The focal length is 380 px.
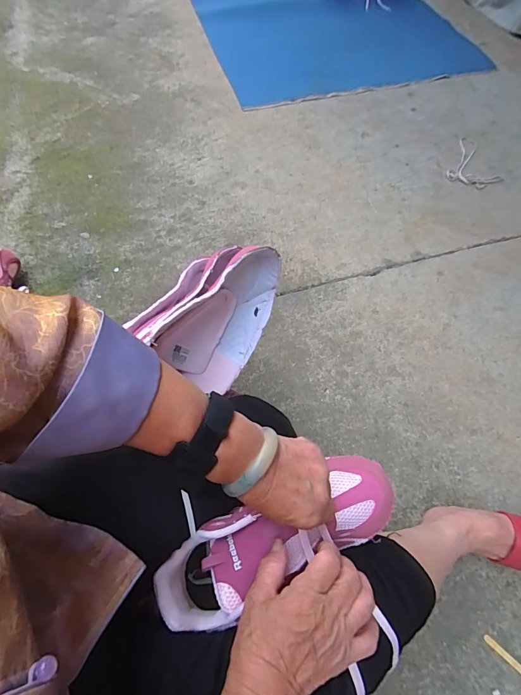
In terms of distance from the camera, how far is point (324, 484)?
324 mm

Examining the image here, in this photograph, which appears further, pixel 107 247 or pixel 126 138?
pixel 126 138

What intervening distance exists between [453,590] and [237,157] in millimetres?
1231

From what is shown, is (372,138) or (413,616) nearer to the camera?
(413,616)

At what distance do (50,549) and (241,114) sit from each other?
55.63 inches

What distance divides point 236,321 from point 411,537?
0.400 m

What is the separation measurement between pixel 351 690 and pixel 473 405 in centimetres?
64.0

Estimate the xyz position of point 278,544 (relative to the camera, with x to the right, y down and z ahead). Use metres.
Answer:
(0.016, 0.179, 0.342)

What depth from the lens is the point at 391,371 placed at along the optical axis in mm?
849

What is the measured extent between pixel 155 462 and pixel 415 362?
2.240 ft

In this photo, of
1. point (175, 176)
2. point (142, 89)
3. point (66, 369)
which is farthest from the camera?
point (142, 89)

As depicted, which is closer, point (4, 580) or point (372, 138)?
point (4, 580)

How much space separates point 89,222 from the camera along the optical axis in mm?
1053

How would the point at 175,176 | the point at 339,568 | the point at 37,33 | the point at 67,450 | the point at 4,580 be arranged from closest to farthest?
the point at 4,580, the point at 67,450, the point at 339,568, the point at 175,176, the point at 37,33

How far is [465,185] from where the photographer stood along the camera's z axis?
3.814ft

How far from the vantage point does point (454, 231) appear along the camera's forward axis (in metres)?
1.061

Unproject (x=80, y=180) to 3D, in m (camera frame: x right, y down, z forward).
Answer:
(-0.547, -0.508, 1.142)

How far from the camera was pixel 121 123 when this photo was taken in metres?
1.284

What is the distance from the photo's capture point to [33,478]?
335mm

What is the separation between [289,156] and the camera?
1207mm

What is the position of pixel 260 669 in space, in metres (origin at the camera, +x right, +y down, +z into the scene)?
(0.000, 0.226, 0.264)

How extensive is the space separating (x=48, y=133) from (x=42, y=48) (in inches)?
20.20

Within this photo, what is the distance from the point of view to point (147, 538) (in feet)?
1.223
